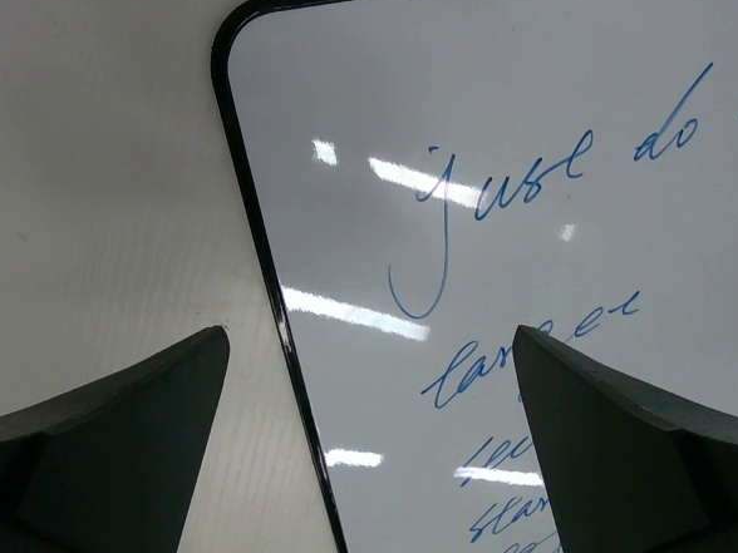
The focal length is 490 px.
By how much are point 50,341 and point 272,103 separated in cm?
13.4

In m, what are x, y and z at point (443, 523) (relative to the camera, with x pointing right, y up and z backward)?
(0.045, -0.150, -0.296)

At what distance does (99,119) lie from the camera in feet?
0.580

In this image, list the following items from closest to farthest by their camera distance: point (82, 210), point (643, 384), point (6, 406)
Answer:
point (643, 384)
point (82, 210)
point (6, 406)

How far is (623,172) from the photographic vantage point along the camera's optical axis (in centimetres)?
22.9

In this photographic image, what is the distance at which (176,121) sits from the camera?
7.17 inches

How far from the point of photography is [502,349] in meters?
0.254

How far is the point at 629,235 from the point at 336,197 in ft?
0.490

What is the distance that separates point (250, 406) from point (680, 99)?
0.246m

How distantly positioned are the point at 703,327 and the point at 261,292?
0.250 meters

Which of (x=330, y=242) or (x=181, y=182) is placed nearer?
(x=181, y=182)

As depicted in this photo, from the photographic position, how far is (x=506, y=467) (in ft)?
0.946

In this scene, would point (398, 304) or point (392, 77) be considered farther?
point (398, 304)

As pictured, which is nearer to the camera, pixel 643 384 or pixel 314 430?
pixel 643 384

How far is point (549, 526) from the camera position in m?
0.318

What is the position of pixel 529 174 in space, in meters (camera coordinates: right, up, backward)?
(0.072, 0.045, -0.219)

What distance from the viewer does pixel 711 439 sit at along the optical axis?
66 mm

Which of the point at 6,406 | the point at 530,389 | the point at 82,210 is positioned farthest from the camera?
the point at 6,406

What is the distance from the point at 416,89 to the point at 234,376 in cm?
14.9

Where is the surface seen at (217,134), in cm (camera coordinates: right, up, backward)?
(-5.7, 5.4, -18.7)

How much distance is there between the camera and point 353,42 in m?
0.184

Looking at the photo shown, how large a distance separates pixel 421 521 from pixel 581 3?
278 mm

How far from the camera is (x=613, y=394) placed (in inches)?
3.60
